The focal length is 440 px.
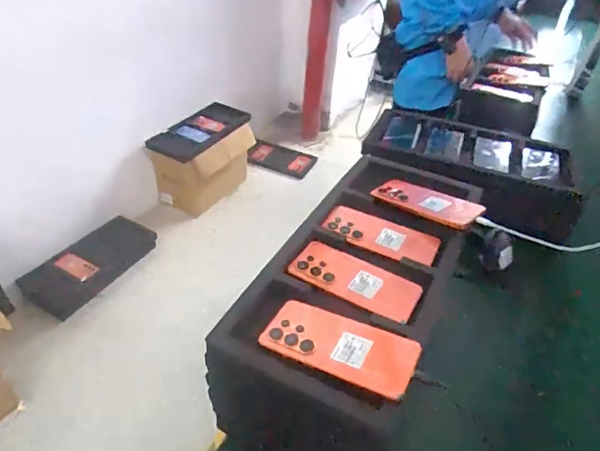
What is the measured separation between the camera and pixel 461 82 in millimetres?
1470

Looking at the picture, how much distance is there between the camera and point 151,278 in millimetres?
1772

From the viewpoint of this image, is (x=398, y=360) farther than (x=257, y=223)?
No

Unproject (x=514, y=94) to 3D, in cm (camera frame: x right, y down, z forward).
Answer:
(66.2, -40.2, 136.0)

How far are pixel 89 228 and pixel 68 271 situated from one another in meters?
0.190

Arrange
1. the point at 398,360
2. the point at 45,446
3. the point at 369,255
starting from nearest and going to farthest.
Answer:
the point at 398,360
the point at 369,255
the point at 45,446

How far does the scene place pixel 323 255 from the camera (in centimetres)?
61.9

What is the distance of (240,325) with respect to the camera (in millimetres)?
504

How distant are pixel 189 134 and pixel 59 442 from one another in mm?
1214

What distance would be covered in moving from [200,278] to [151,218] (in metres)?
0.359

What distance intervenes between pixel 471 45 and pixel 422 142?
950mm

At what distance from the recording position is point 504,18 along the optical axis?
1681mm

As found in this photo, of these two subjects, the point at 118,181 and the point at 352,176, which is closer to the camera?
the point at 352,176

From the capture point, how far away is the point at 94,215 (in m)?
1.701

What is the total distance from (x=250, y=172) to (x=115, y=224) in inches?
29.54

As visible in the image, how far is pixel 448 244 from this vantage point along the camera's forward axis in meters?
0.640

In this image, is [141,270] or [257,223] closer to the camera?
[141,270]

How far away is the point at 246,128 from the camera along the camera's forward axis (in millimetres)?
1994

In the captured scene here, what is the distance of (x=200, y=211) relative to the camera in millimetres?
2044

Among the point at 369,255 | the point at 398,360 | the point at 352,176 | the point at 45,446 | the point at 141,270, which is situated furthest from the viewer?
the point at 141,270

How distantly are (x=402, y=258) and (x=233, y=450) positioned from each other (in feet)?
1.080

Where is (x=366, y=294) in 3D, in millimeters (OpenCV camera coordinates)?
(86, 89, 569)

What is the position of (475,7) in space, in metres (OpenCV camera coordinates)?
(0.610, -0.755, 1.531)
